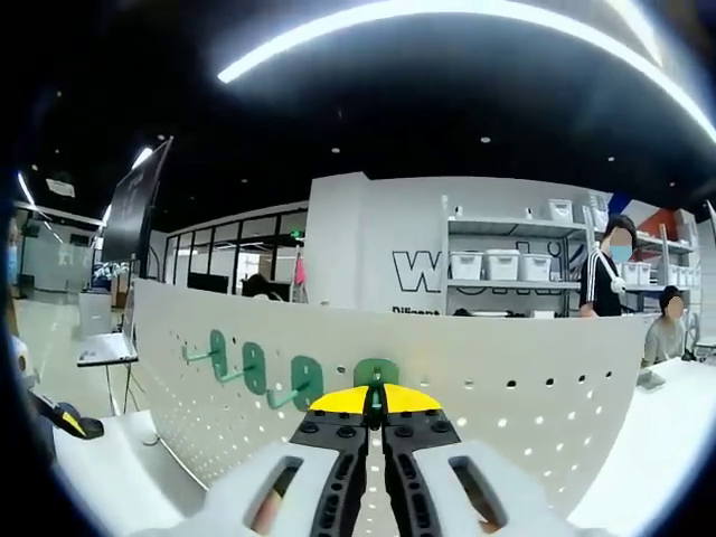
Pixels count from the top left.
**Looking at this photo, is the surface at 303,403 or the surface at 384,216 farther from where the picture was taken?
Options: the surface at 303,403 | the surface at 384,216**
the surface at 384,216

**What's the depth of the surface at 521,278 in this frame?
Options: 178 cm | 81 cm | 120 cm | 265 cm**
178 cm

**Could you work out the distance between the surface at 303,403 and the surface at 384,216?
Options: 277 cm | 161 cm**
277 cm

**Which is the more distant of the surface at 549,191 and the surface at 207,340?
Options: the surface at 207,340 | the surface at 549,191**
the surface at 549,191

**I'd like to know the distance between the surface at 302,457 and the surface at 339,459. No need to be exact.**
1 cm

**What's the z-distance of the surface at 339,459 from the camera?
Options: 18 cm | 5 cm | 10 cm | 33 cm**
5 cm

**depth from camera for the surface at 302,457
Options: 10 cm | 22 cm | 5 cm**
5 cm

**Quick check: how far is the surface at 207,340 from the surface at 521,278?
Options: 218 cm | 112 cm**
218 cm

